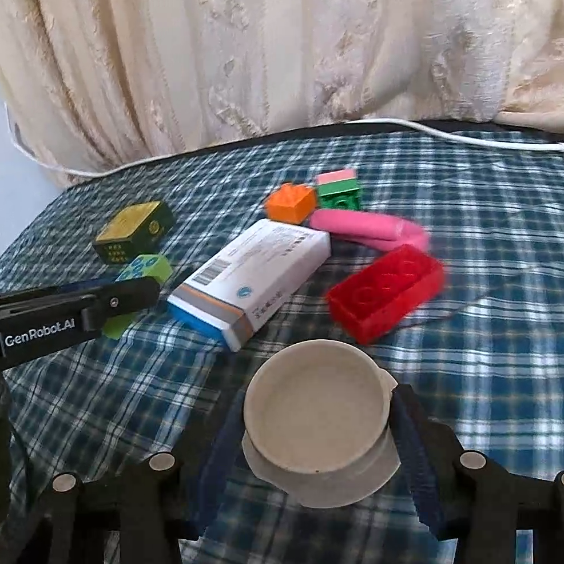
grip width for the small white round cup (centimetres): 5
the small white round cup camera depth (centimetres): 11
